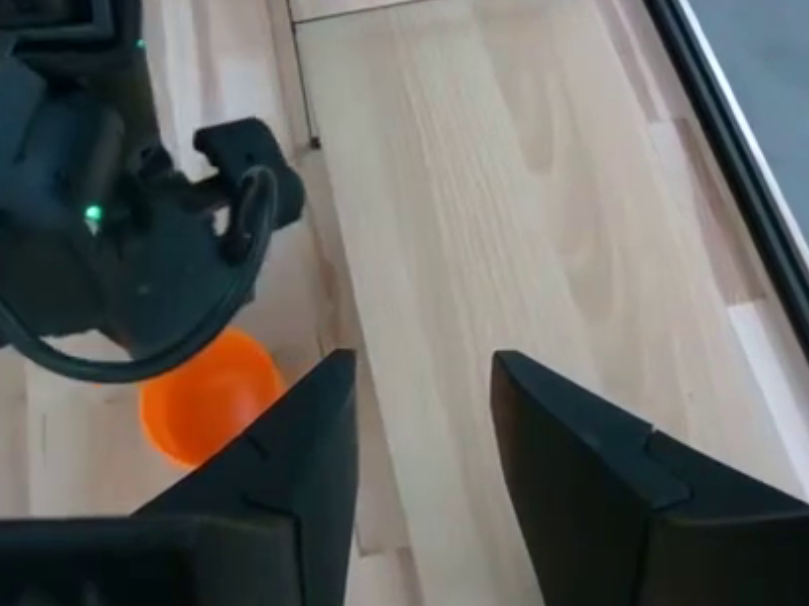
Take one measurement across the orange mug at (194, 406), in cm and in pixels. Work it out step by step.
Actual size ≈ 9.5 cm
Endpoints: (149, 441), (267, 353)
Apparent size = √((267 − 149)² + (441 − 353)²) = 147 px
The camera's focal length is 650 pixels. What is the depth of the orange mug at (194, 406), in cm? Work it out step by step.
Depth = focal length × actual size ÷ apparent size = 650 × 9.5 ÷ 147 = 42.0 cm
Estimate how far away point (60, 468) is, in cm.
46.5
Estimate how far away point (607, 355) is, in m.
0.344
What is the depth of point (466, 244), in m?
0.366
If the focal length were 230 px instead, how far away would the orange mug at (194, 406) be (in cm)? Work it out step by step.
Depth = focal length × actual size ÷ apparent size = 230 × 9.5 ÷ 147 = 14.9 cm
